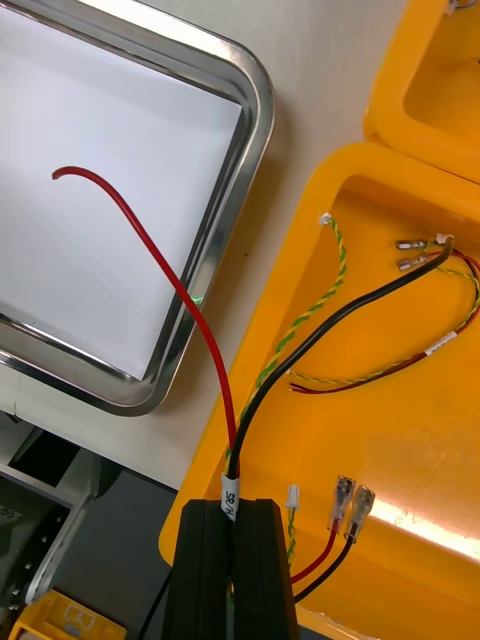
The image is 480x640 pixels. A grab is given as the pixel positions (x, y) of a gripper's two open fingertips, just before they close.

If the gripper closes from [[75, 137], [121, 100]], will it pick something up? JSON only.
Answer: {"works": false, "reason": "misses"}

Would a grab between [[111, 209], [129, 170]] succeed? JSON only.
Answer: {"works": true}

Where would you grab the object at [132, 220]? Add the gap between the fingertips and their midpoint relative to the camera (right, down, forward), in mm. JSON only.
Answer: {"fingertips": [[136, 250], [165, 208]], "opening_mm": 33, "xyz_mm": [-51, -56, 247]}

